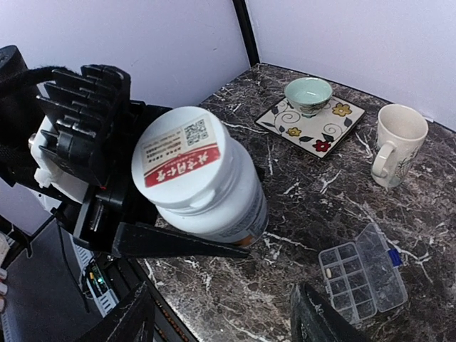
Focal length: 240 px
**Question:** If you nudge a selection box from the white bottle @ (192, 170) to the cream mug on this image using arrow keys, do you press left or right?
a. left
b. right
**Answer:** b. right

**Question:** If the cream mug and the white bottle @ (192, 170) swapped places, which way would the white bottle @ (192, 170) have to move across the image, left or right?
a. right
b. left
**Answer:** a. right

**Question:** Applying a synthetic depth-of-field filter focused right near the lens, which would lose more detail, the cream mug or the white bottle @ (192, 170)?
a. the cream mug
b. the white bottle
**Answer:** a. the cream mug

